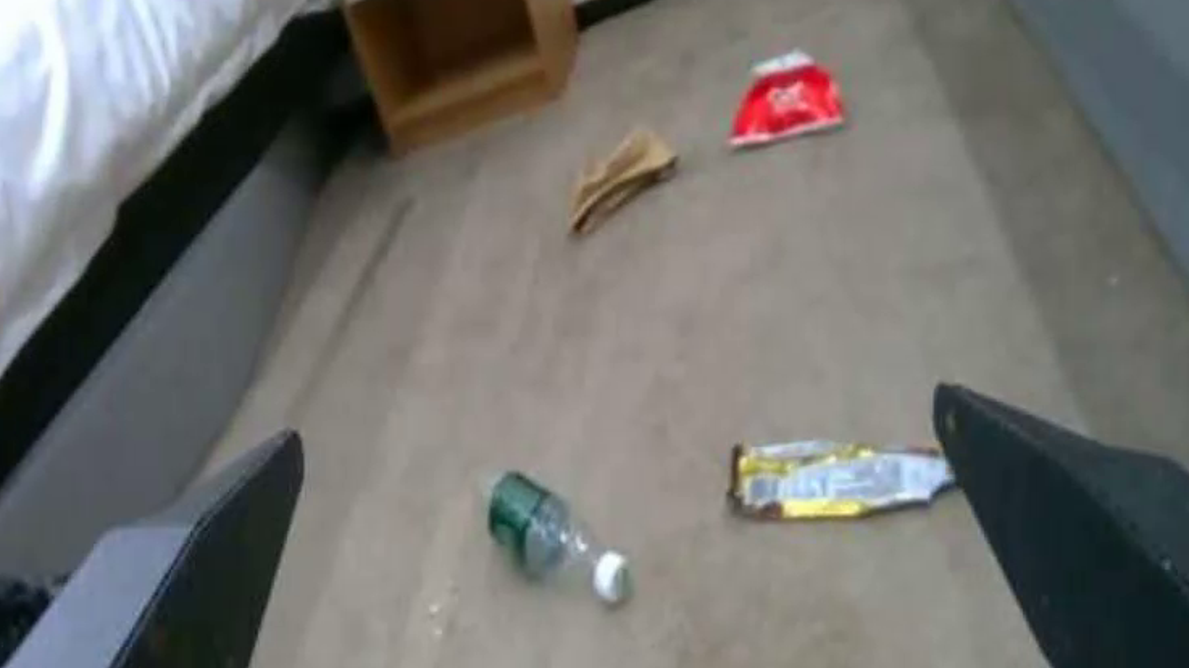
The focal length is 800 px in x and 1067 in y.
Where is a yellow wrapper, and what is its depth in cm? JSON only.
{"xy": [833, 481], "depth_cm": 71.9}
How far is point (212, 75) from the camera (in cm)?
127.9
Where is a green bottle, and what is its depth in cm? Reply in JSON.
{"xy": [542, 534], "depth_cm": 75.6}
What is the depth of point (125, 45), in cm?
111.3
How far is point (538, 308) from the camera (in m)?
1.12
